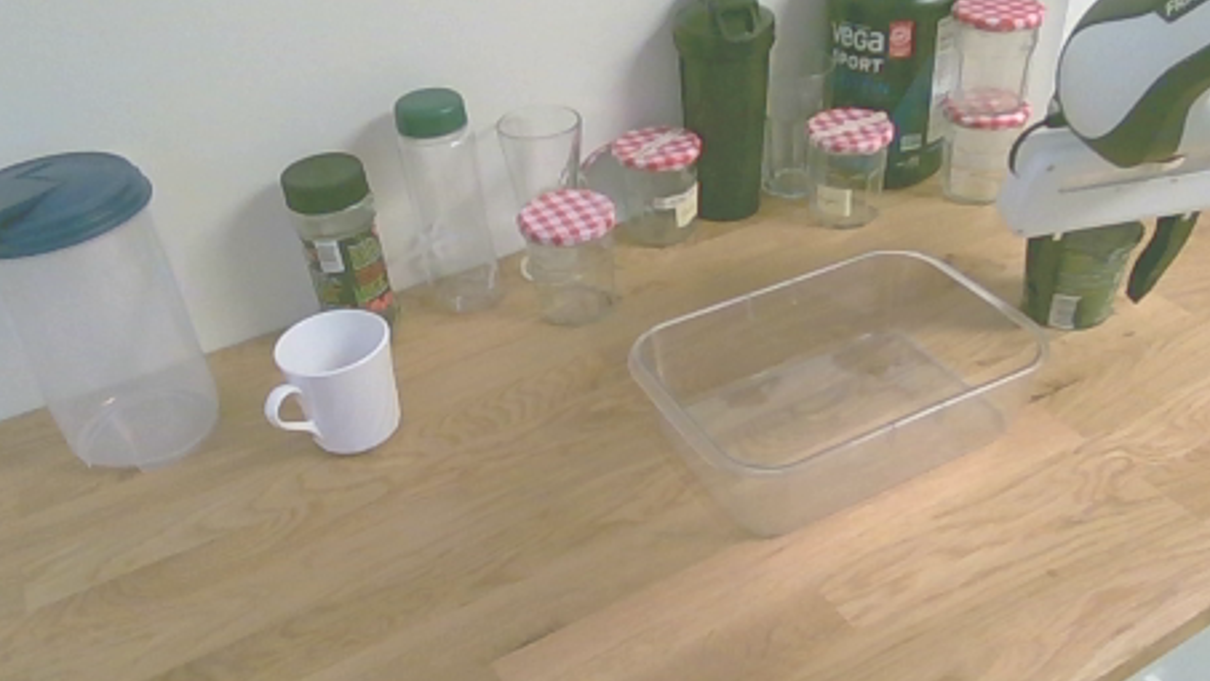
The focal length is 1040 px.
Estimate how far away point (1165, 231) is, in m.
0.811
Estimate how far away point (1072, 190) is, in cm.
75.2
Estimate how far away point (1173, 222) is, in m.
0.803
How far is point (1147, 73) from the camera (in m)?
0.552
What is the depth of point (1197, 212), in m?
0.799
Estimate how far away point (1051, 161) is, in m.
0.729
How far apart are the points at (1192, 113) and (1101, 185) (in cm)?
19.4
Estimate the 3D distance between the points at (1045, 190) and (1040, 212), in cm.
1.9
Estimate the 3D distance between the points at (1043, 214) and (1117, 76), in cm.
20.4
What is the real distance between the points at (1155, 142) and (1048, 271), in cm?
24.7
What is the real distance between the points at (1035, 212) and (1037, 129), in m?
0.064
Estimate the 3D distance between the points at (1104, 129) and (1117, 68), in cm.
3.6
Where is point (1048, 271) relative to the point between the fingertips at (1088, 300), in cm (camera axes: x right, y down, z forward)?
-5.2, -2.0, -4.8
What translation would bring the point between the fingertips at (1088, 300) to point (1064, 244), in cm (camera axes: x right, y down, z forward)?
-4.7, -3.9, -6.6
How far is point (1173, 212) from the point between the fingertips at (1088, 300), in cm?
10.4
